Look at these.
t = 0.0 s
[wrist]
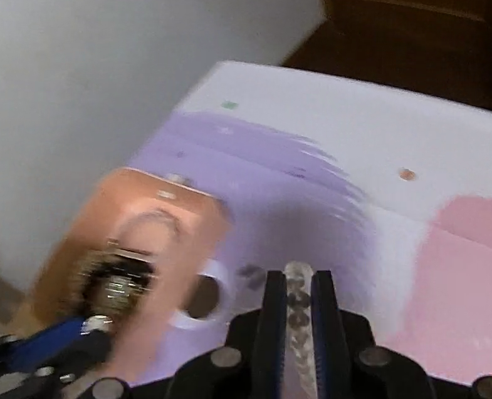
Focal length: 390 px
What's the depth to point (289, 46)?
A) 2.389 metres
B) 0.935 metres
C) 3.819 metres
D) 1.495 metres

D) 1.495 metres

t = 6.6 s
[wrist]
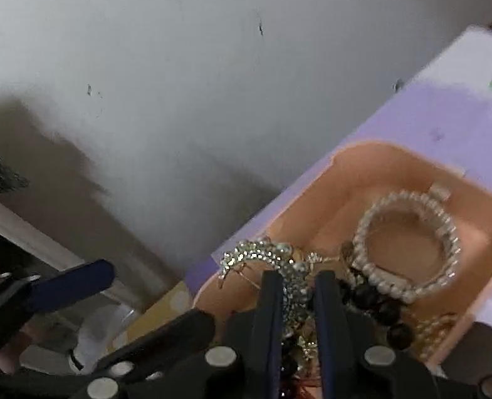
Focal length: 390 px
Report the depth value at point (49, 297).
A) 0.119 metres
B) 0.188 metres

B) 0.188 metres

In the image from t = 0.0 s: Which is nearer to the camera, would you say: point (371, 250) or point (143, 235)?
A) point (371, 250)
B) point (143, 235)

A) point (371, 250)

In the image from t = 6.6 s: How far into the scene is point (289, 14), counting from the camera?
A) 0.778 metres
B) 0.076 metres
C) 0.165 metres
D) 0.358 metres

A) 0.778 metres

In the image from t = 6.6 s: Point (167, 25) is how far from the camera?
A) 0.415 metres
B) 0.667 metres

B) 0.667 metres

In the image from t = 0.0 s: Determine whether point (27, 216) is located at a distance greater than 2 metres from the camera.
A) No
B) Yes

A) No

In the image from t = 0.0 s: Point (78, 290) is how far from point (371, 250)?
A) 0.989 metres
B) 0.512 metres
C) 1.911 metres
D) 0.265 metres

D) 0.265 metres

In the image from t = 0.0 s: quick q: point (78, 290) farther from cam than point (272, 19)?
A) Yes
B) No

B) No

